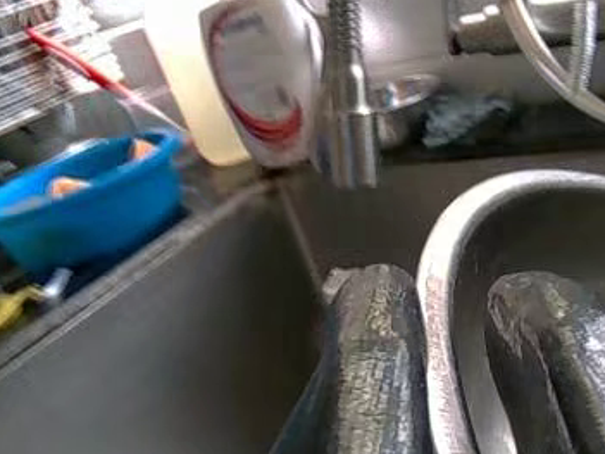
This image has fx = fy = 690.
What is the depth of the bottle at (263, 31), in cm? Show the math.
Actual span ≈ 8.6 cm
Edge pixels: (207, 49), (311, 17)
Span in the image = √((311 − 207)² + (49 − 17)²) = 109 px
Distance = focal length × actual span / span in the image = 690 × 8.6 / 109 = 54.4 cm
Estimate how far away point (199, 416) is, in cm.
51.8
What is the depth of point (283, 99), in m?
0.53
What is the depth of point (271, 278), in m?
0.57
